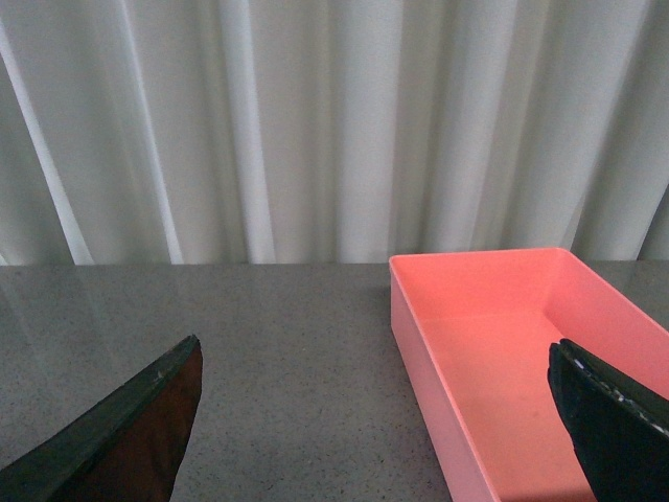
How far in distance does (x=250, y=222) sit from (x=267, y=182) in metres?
0.09

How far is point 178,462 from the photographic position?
8.9 centimetres

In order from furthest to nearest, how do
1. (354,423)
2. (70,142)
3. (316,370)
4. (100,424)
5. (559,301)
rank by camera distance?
(70,142) → (559,301) → (316,370) → (354,423) → (100,424)

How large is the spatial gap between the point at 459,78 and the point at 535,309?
1.149 ft

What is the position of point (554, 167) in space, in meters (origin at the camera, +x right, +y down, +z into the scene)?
(0.353, -0.141, 0.663)

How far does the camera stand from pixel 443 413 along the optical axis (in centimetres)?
34.8

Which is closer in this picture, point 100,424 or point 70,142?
point 100,424

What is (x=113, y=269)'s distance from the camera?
0.71 metres

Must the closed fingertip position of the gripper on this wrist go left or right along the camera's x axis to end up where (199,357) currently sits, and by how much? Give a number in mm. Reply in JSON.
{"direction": "left", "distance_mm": 41}

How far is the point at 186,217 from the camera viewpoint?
681mm

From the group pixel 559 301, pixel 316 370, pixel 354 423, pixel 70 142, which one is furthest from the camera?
pixel 70 142

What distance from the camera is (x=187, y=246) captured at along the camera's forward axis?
27.74 inches

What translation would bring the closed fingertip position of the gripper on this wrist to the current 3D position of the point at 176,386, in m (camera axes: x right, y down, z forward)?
(-0.041, 0.004, -0.015)

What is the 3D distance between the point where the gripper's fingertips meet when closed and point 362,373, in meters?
0.41

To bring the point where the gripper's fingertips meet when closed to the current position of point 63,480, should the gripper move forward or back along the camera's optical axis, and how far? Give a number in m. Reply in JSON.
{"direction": "back", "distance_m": 0.041}

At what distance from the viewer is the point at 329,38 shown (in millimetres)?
579

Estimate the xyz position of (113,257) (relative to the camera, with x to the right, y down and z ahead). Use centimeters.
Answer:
(-39.0, 0.3, 72.9)

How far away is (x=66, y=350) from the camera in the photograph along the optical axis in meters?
0.53

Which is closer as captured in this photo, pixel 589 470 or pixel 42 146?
pixel 589 470

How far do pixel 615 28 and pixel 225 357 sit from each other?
0.67m

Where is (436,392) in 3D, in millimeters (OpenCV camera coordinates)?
(89, 120, 365)

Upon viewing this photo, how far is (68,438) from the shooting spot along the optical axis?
0.219ft

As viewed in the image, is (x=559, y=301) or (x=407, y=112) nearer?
(x=559, y=301)

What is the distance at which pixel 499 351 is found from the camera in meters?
0.53

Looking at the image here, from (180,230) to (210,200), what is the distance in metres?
0.07

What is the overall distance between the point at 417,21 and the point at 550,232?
1.334ft

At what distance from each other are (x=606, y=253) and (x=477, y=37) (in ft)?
1.50
